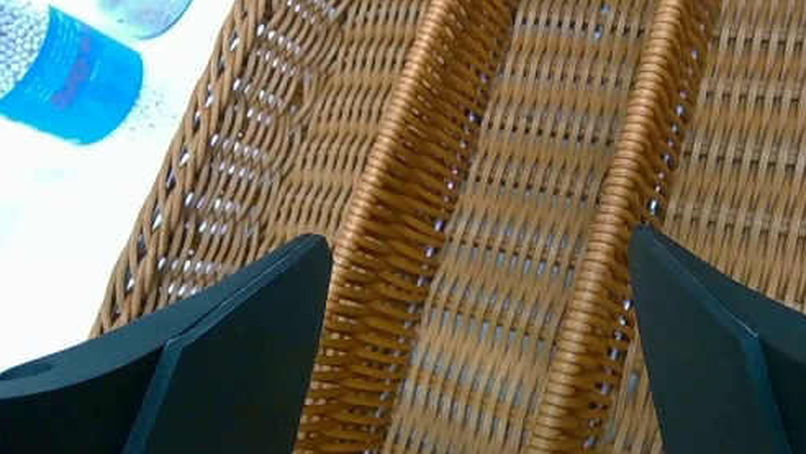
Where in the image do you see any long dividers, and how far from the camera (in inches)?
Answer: (413,189), 9.5 inches
